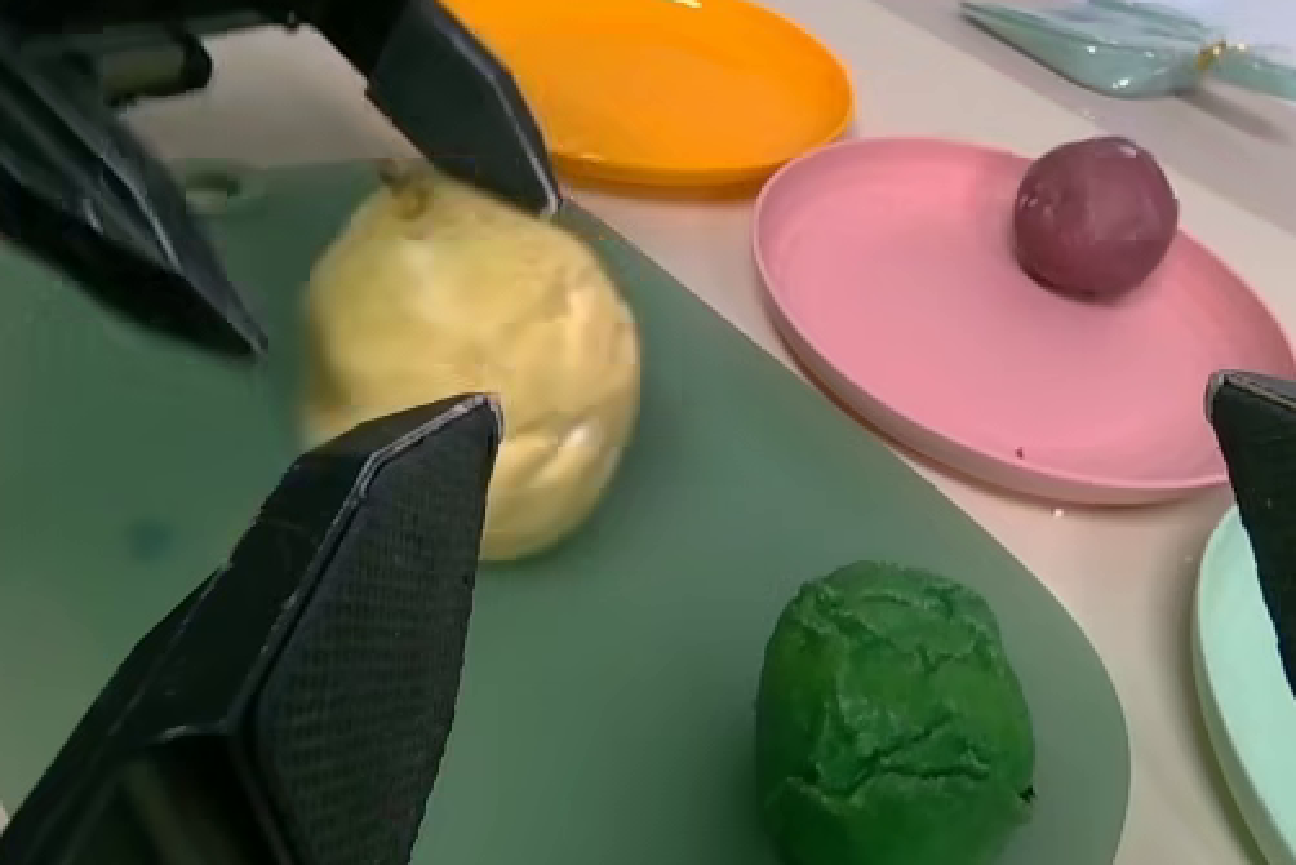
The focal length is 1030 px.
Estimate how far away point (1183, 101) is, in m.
0.619
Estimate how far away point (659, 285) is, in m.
0.336
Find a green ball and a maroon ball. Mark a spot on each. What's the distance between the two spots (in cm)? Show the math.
Green ball: pixel (894, 711), depth: about 17.1 cm
Maroon ball: pixel (1093, 215), depth: about 36.7 cm
Gap in the image plane: about 14.8 cm
Depth gap = 36.7 - 17.1 = 19.6 cm
Straight-line distance = sqrt(gap in the image plane^2 + depth gap^2) = sqrt(14.8^2 + 19.6^2) = 24.6 cm
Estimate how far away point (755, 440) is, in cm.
28.8
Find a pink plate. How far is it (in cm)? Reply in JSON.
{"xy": [979, 391], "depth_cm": 32.9}
